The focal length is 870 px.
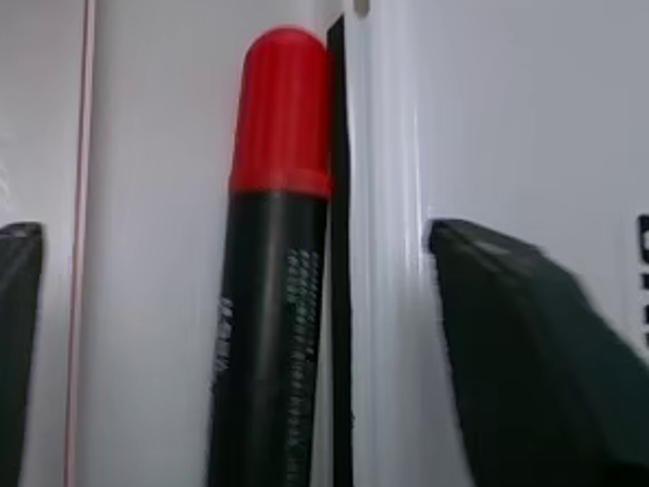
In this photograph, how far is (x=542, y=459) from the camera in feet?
0.312

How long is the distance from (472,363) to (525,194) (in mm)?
40

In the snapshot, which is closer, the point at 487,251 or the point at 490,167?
the point at 487,251

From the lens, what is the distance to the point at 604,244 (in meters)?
0.130

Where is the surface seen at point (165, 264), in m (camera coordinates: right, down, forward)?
(-0.028, 0.004, 0.150)

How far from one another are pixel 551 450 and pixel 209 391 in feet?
0.229

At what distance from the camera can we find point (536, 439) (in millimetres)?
97

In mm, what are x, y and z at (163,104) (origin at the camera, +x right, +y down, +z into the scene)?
(-29, -25, 155)

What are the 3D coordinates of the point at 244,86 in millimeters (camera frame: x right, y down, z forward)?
(-15, -29, 158)

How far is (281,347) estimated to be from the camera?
144mm

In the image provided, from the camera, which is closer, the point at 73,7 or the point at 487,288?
the point at 487,288

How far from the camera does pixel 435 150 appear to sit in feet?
0.508

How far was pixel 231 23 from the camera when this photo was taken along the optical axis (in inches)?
6.35

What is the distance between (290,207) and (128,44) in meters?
0.043

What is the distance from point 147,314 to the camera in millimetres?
148

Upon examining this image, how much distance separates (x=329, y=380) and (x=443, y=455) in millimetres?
23

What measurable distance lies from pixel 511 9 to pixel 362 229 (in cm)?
4.4

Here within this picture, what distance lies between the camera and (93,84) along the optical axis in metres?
0.151

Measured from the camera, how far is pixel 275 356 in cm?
14.3

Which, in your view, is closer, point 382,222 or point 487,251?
point 487,251
